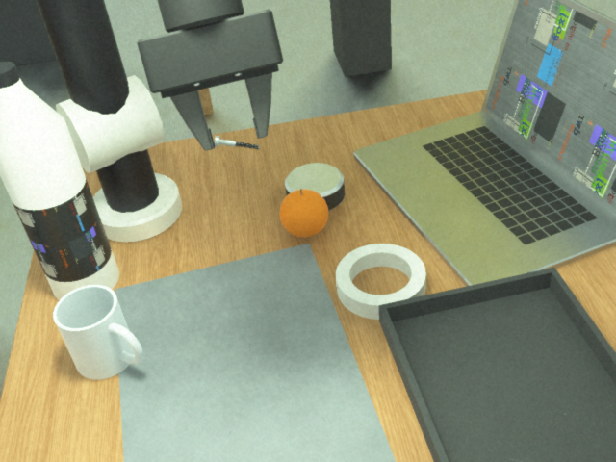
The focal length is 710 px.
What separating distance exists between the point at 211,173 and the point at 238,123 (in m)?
1.875

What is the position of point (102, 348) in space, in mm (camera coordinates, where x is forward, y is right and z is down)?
(784, -226, 130)

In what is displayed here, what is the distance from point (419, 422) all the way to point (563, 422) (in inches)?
5.63

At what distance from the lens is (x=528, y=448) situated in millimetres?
693

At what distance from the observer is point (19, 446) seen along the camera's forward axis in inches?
29.72

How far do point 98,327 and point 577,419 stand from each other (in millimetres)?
505

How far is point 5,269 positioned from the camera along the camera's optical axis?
7.774ft

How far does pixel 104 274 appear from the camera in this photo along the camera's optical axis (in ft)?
2.985

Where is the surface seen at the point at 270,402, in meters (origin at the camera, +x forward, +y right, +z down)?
(0.765, -0.040, 0.185)

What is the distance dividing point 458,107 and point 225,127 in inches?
72.85

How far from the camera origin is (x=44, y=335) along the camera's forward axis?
877mm

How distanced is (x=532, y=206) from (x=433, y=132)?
9.06 inches

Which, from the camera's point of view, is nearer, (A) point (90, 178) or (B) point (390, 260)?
(B) point (390, 260)

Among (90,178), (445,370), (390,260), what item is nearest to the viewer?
(445,370)

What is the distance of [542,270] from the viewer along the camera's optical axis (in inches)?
33.17

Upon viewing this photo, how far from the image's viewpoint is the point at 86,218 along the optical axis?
85.5 centimetres

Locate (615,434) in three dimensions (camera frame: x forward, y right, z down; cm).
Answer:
(69.6, 30.1, 19.9)

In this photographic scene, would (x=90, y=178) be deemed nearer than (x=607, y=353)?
No

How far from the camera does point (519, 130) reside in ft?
3.546

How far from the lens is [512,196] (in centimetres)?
97.9

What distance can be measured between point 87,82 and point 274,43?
39.6 cm

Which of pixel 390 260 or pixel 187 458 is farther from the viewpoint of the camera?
pixel 390 260

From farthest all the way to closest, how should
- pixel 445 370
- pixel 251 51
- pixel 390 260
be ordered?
1. pixel 390 260
2. pixel 445 370
3. pixel 251 51
